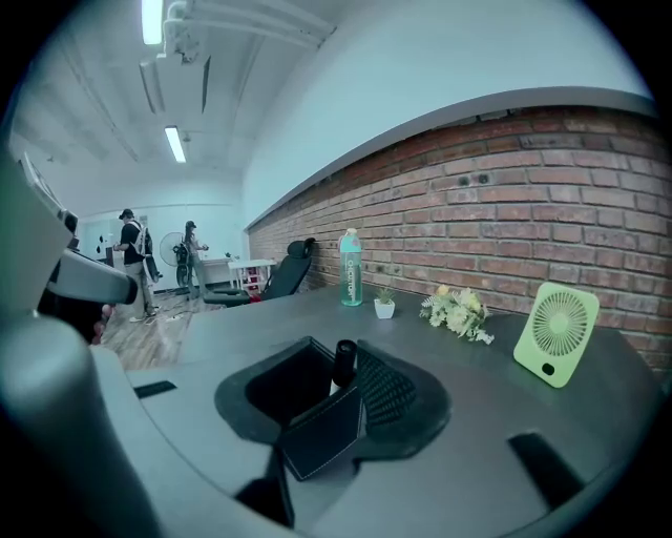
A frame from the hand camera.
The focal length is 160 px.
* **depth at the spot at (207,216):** 342 centimetres
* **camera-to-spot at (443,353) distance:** 28 centimetres
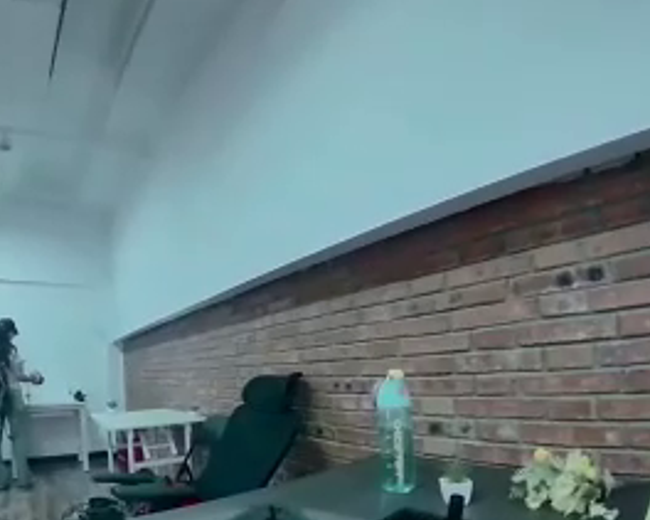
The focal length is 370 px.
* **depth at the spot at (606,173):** 78 centimetres
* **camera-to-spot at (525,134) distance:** 81 centimetres
